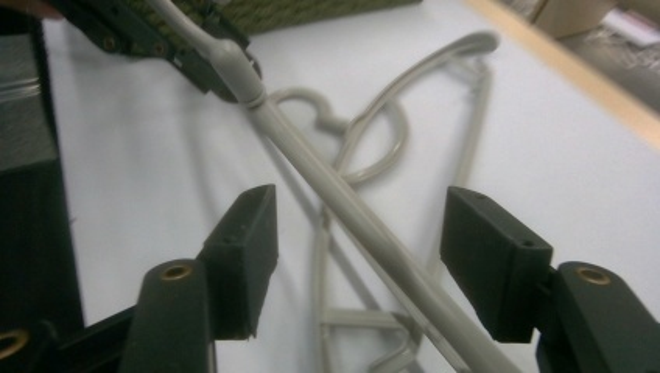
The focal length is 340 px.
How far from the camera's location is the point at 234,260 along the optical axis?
0.070m

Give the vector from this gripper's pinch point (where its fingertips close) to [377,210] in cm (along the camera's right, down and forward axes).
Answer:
(2.8, 0.9, 14.6)

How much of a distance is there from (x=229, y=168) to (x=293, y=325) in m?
0.131

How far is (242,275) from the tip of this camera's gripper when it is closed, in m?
0.051

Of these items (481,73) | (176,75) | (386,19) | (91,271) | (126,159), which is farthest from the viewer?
(386,19)

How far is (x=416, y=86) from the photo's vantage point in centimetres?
34.9

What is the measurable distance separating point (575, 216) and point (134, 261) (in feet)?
1.095

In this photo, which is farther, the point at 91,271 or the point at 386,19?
the point at 386,19

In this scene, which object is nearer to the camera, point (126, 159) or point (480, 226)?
point (480, 226)

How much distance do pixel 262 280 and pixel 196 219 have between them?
175 millimetres

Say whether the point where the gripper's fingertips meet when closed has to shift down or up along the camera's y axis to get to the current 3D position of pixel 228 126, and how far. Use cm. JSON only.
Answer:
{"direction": "up", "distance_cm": 6.1}

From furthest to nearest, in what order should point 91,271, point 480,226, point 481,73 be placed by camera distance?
point 481,73 > point 91,271 > point 480,226

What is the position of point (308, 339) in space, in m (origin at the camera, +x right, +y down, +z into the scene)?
(-0.012, 0.091, 0.202)

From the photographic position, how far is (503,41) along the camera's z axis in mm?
418

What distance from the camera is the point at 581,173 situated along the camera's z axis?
0.302 meters

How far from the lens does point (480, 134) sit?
31.8cm

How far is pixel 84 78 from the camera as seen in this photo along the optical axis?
0.309 meters

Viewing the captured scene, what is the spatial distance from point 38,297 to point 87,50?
0.233 m

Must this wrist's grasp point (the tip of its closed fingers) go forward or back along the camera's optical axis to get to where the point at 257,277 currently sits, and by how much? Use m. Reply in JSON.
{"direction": "back", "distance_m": 0.033}

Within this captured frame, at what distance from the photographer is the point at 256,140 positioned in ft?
0.943

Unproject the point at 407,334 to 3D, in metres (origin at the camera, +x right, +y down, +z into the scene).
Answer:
(0.048, 0.090, 0.205)

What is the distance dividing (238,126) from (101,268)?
0.148 metres

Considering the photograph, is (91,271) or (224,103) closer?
(91,271)

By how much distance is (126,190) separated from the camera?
0.250m

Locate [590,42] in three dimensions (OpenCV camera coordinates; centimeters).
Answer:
(139.0, -77.0, 177.7)

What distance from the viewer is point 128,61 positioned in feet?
1.076
